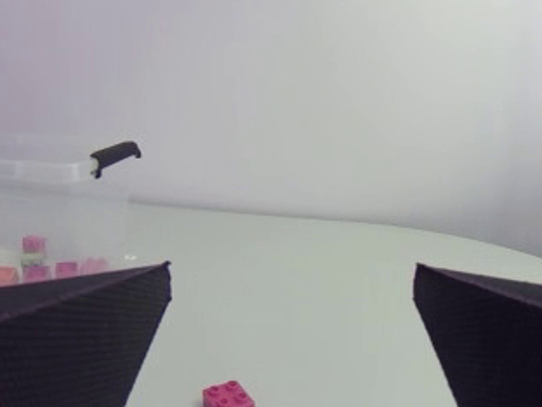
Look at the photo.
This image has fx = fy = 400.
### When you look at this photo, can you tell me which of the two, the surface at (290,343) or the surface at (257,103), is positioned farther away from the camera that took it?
the surface at (257,103)

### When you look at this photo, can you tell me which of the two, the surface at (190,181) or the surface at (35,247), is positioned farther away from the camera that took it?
the surface at (190,181)

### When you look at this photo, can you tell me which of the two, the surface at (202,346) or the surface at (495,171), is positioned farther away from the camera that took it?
the surface at (495,171)

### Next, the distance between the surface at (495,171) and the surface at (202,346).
70.7 cm

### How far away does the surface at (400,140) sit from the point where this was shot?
75.4 cm

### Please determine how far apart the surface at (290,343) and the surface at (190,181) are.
48.9 cm

